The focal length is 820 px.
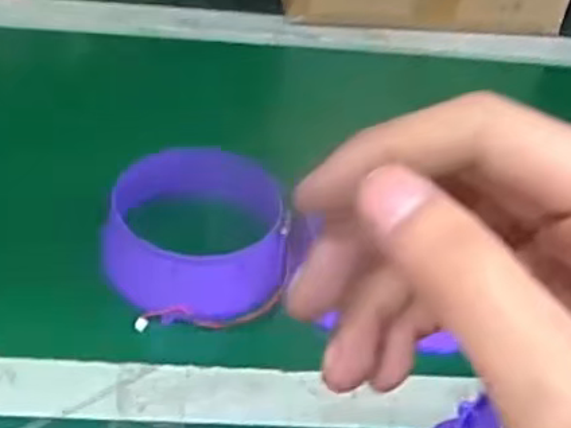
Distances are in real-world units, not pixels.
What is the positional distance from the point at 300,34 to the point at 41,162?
496mm

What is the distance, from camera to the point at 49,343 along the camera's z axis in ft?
3.885

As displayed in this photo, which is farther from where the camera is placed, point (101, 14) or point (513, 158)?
point (101, 14)

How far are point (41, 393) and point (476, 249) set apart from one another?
0.364 m

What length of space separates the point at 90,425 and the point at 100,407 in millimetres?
13

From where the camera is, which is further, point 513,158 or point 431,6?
point 431,6

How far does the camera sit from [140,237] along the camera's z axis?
0.526 meters

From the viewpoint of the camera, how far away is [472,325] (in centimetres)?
16.4

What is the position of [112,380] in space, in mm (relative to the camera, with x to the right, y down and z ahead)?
(-103, 98, 483)

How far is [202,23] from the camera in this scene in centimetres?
79.5

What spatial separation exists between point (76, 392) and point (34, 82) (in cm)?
70.1

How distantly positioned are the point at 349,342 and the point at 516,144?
65mm

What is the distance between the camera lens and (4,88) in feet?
3.518

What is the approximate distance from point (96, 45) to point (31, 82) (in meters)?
0.102

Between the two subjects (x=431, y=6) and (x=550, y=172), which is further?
(x=431, y=6)

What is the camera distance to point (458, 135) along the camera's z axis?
0.585 feet

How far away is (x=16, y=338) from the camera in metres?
1.179

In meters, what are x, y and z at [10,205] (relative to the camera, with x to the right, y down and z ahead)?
(-0.388, -0.013, 1.139)

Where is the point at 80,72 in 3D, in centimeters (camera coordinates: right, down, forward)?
(-27.7, -19.2, 108.9)

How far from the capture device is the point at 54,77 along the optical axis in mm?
1082

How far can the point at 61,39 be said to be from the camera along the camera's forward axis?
1.055 meters
